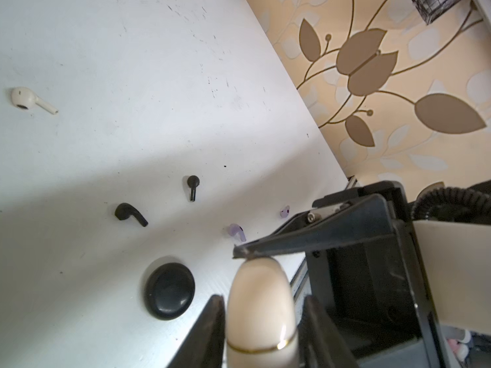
To be level with the closed black case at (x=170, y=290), the gripper must still advance 8.7 cm.
The white earbud lies to the gripper's left.
The along-axis distance from the fingertips to the white earbud works out to 15.3 cm.
The sideways correction needed to align the end effector with the closed black case is 9.0 cm to the left.
